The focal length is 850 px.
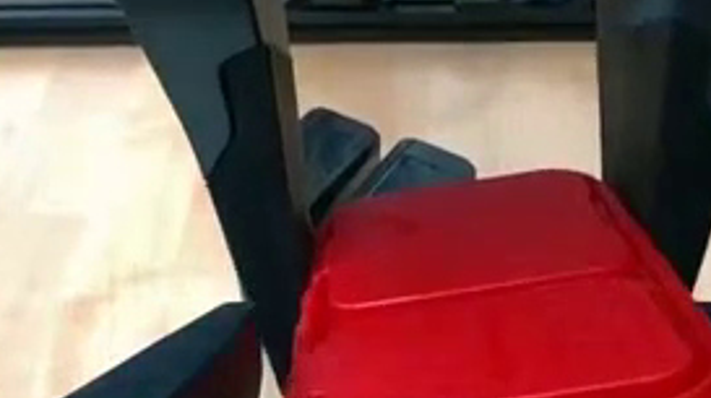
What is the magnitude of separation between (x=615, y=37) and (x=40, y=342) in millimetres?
279

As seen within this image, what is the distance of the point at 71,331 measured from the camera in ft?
1.123

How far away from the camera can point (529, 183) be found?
12.3cm

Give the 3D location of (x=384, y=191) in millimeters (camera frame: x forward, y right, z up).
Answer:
(280, 10, 3)

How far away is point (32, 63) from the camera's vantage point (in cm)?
47.3

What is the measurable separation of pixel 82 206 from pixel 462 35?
224 millimetres

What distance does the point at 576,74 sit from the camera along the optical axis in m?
0.451

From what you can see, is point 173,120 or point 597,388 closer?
point 597,388

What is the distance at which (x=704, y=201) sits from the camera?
11.6 cm

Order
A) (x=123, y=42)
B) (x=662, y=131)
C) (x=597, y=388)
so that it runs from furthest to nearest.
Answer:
(x=123, y=42) > (x=662, y=131) > (x=597, y=388)

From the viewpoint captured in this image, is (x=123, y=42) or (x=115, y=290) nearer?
(x=115, y=290)

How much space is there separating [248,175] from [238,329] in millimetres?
24

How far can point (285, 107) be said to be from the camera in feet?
0.380

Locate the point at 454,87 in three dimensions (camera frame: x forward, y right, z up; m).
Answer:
(0.447, 0.053, 0.059)

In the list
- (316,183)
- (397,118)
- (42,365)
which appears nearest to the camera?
(316,183)

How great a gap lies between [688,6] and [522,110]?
0.328 m

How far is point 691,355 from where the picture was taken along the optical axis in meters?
0.082

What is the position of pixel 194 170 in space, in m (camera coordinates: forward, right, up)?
(0.407, -0.077, 0.014)

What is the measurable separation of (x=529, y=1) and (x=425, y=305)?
0.395 meters

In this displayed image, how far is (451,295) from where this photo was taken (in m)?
0.098

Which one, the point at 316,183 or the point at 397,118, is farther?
the point at 397,118

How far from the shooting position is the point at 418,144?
0.293 m

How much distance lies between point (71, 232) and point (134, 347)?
74 millimetres
